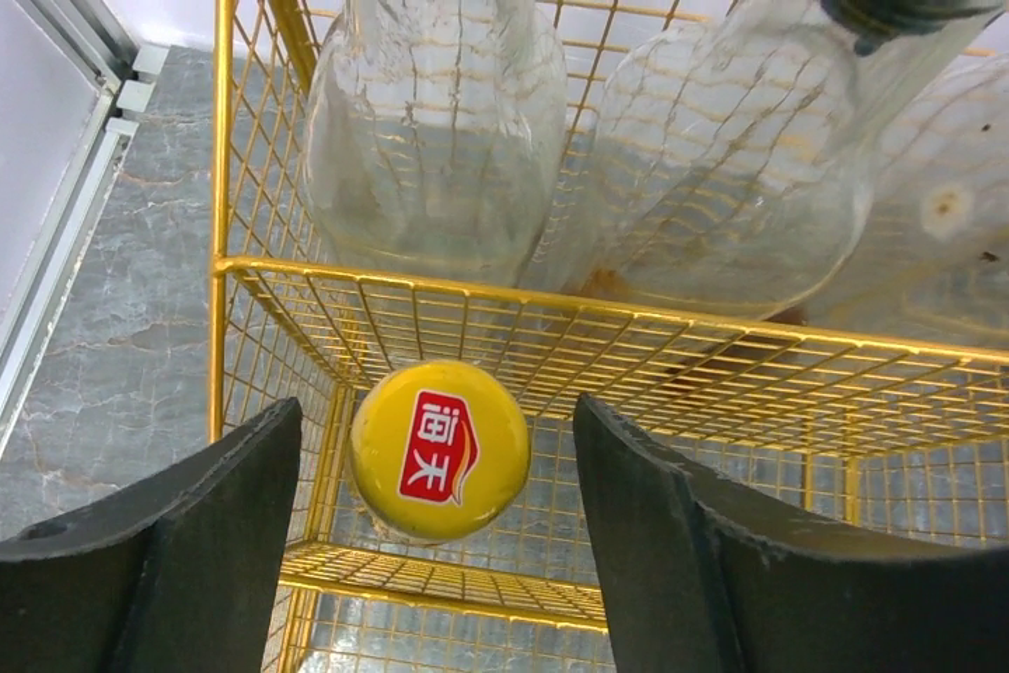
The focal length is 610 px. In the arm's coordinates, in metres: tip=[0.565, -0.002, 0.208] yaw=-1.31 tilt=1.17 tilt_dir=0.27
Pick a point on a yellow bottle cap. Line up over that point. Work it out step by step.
Yellow bottle cap: pixel (439, 452)
Going straight down, the gripper lands at: (437, 416)
Error right in the image ≈ 0.002 m
Error up in the image ≈ -0.013 m
Image right, in the arm's axes = (cos(yaw), sin(yaw)) = (cos(-1.31), sin(-1.31)) = (0.258, -0.966)
Image up, in the arm's axes = (-sin(yaw), cos(yaw)) = (0.966, 0.258)
Move = error right * image right + error up * image up = 0.002 * (0.258, -0.966) + (-0.013) * (0.966, 0.258) = (-0.012, -0.005) m
New position = tip + move = (0.565, -0.002) + (-0.012, -0.005) = (0.553, -0.007) m
Length of the move = sqrt((-0.012)^2 + (-0.005)^2) = 0.013 m
Already lined up (within 0.02 m)? 0.013 < 0.02, so yes
